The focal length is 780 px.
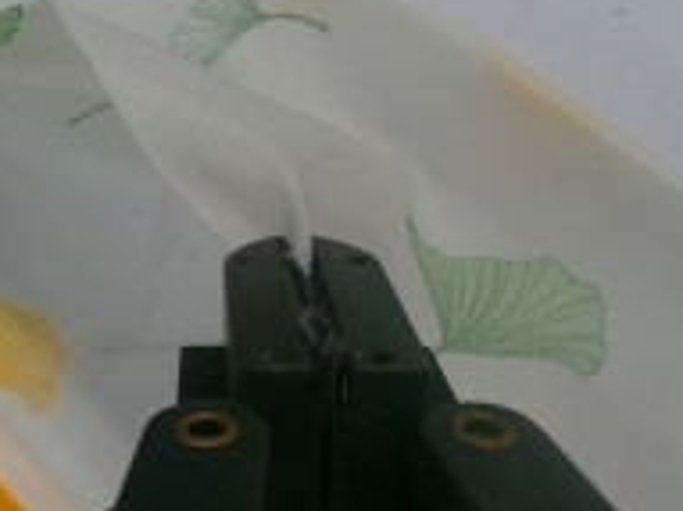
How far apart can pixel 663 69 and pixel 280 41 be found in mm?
132

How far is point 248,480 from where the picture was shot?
66 millimetres

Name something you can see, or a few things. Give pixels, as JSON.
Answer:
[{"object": "cloth", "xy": [262, 173]}]

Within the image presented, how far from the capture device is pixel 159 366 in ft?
0.691

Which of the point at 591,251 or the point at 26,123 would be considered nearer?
the point at 591,251

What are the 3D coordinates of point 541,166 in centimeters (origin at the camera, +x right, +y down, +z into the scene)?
(6.1, -2.8, 25.5)

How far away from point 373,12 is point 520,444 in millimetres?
248

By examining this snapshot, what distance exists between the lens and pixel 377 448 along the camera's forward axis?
82 mm

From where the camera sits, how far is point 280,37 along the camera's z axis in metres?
0.288

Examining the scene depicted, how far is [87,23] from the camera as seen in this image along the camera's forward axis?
292 millimetres

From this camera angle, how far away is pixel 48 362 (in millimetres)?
211

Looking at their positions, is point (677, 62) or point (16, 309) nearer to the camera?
point (16, 309)

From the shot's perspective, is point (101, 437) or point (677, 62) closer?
point (101, 437)

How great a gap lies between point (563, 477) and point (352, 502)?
0.073 feet

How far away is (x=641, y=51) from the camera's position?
286 millimetres

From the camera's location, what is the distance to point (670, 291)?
22.9 cm

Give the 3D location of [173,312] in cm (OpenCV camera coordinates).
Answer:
(-4.9, 1.7, 22.1)

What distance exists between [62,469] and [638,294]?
0.163m
